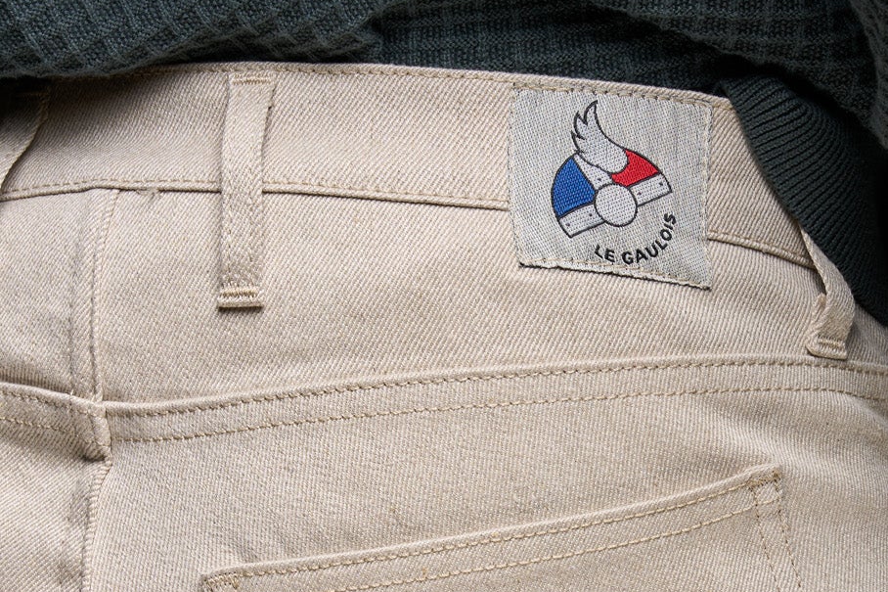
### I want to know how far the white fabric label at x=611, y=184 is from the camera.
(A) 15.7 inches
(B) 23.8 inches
(B) 23.8 inches

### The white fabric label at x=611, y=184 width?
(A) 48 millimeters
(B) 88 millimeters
(A) 48 millimeters

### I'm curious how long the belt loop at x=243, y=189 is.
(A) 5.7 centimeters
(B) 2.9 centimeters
(A) 5.7 centimeters

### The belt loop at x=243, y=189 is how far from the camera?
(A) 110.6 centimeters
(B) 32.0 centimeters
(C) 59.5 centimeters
(C) 59.5 centimeters

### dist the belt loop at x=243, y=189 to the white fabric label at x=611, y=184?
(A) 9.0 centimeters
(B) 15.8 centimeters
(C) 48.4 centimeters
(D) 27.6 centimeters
(A) 9.0 centimeters

